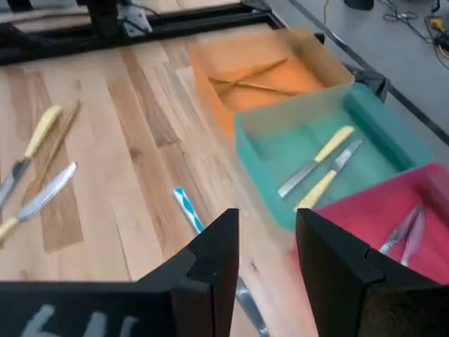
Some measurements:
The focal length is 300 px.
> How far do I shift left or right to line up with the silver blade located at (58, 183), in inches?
Best guess: 10.7 inches to the left.
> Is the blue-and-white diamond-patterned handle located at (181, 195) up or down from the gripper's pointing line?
Move down.
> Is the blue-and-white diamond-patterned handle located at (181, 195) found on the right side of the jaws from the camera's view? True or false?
False
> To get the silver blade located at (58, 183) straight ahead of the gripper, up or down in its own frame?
It's down in the gripper's frame.
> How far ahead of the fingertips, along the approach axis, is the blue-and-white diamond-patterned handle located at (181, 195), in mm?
That'd be 303 millimetres.
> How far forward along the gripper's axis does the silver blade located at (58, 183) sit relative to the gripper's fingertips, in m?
0.304 metres or so.
